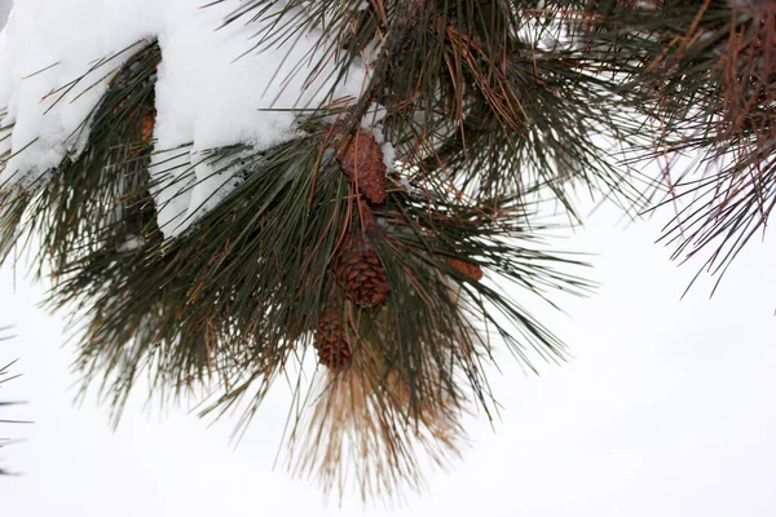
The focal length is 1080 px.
Compute the real length of the pine cone at pixel (365, 164). Give it in cm. No need to be exact.
6
